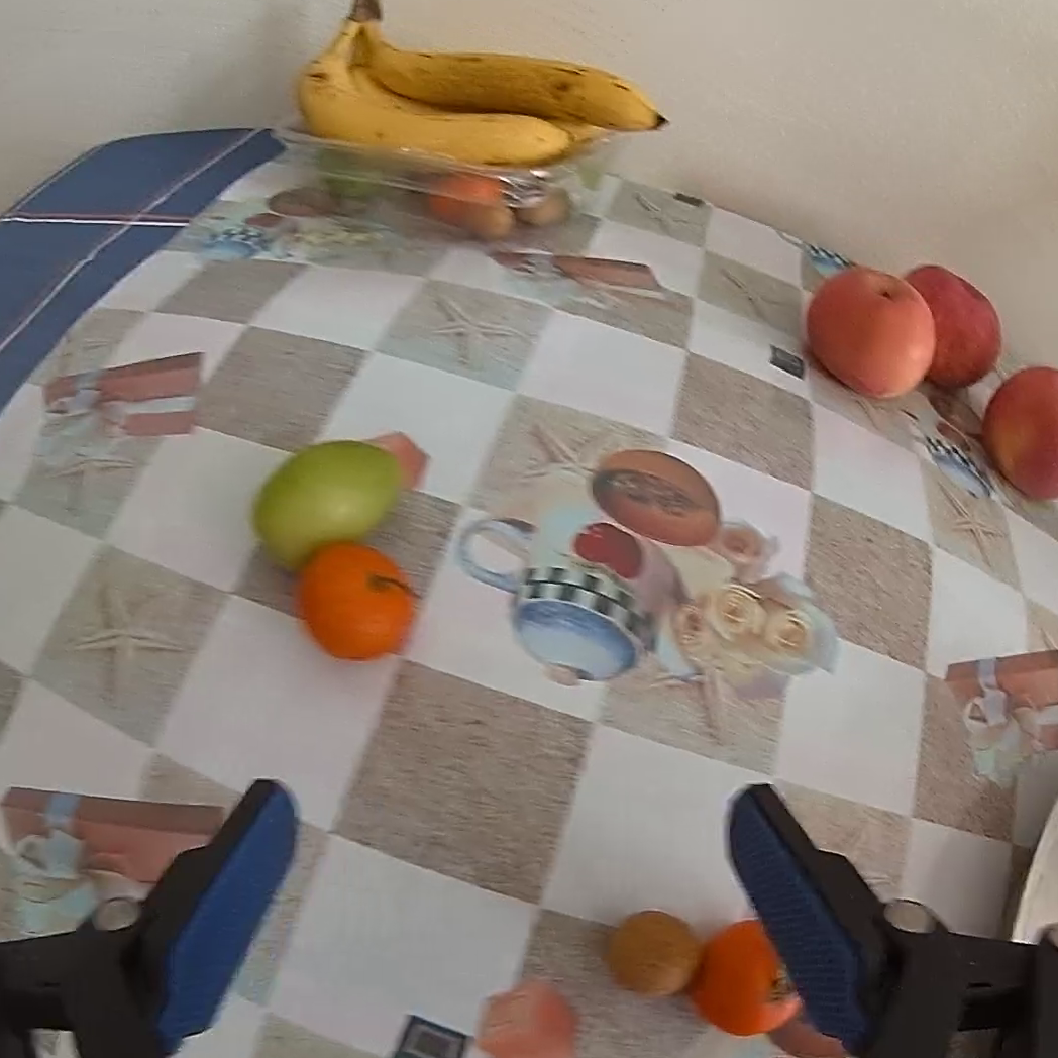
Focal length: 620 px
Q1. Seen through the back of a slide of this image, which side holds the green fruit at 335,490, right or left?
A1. right

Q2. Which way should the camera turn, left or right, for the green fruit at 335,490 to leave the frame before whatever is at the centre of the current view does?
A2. right

